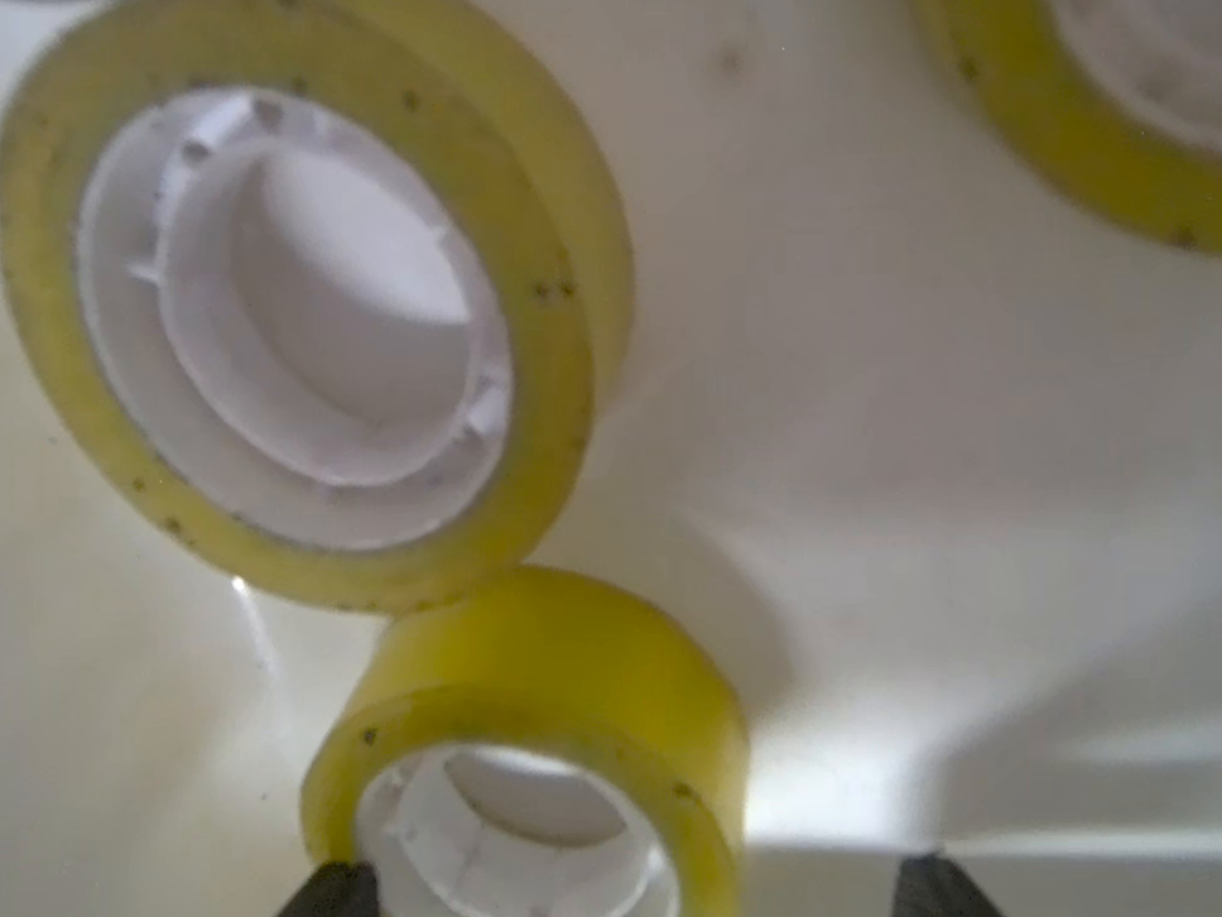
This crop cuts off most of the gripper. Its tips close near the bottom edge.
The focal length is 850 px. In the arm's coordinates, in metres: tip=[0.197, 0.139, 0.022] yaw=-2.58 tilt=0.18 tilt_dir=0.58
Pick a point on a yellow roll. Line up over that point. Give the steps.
Yellow roll: pixel (335, 412)
Going straight down, the gripper lands at: (629, 902)
Gap right in the picture: about -0.029 m
Gap up in the picture: about 0.052 m
Picture right, in the arm's axes = (cos(yaw), sin(yaw)) = (cos(-2.58), sin(-2.58)) = (-0.846, -0.533)
Picture up, in the arm's axes = (-sin(yaw), cos(yaw)) = (0.533, -0.846)
Move = gap right * picture right + gap up * picture up = -0.029 * (-0.846, -0.533) + 0.052 * (0.533, -0.846) = (0.052, -0.029) m
Goal = tip + move = (0.197, 0.139) + (0.052, -0.029) = (0.249, 0.110) m
Distance to move = sqrt(0.052^2 + (-0.029)^2) = 0.060 m
Lined up already (within 0.02 m)? 0.060 >= 0.02, so no
